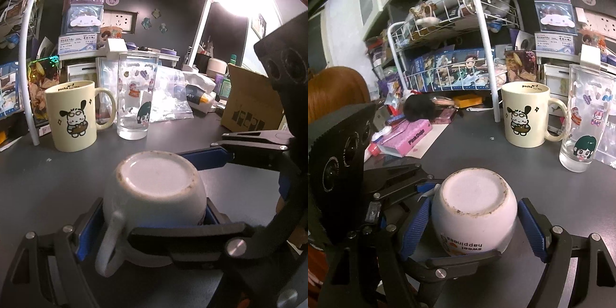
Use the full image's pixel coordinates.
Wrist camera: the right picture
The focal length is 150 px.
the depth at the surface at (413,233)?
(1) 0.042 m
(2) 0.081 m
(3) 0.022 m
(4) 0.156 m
(2)
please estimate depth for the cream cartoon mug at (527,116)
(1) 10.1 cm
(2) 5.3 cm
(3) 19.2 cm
(3)
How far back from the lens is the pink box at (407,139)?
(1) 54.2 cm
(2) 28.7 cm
(2)
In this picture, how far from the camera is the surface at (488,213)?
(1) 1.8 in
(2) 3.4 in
(2)
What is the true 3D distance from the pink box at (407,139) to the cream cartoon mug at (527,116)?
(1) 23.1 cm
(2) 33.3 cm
(1)
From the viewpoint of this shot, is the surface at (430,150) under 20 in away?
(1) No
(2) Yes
(2)
